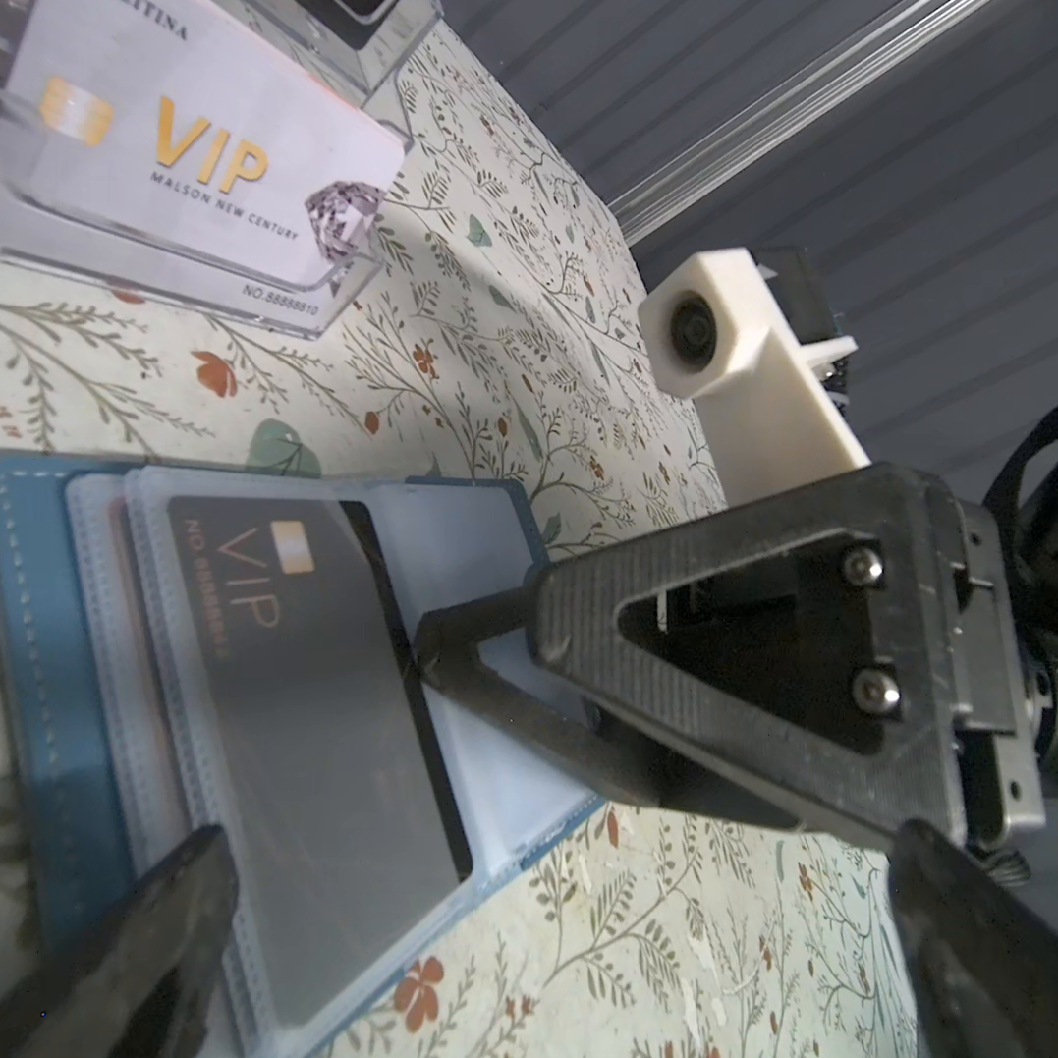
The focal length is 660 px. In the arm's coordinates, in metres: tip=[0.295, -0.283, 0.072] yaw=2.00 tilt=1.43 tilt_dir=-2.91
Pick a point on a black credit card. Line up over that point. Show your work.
Black credit card: pixel (319, 710)
Where the gripper would land: (314, 941)
Gap right in the image ≈ -0.012 m
Gap up in the image ≈ 0.034 m
Image right, in the arm's axes = (cos(yaw), sin(yaw)) = (cos(2.00), sin(2.00)) = (-0.416, 0.909)
Image up, in the arm's axes = (-sin(yaw), cos(yaw)) = (-0.909, -0.416)
Move = gap right × image right + gap up × image up = -0.012 × (-0.416, 0.909) + 0.034 × (-0.909, -0.416) = (-0.026, -0.025) m
Target = tip + move = (0.295, -0.283) + (-0.026, -0.025) = (0.269, -0.308) m
Distance to move = √((-0.026)² + (-0.025)²) = 0.036 m
Lined up before the move (within 0.02 m)? 0.036 ≥ 0.02, so no
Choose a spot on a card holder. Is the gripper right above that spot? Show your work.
Card holder: pixel (34, 627)
Where the gripper would land: (314, 941)
Gap right in the image ≈ -0.060 m
Gap up in the image ≈ 0.027 m
Image right, in the arm's axes = (cos(yaw), sin(yaw)) = (cos(2.00), sin(2.00)) = (-0.416, 0.909)
Image up, in the arm's axes = (-sin(yaw), cos(yaw)) = (-0.909, -0.416)
Move = gap right × image right + gap up × image up = -0.060 × (-0.416, 0.909) + 0.027 × (-0.909, -0.416) = (0.000, -0.066) m
Target = tip + move = (0.295, -0.283) + (0.000, -0.066) = (0.295, -0.349) m
Distance to move = √(0.000² + (-0.066)²) = 0.066 m
Lined up (within 0.02 m)? 0.066 ≥ 0.02, so no
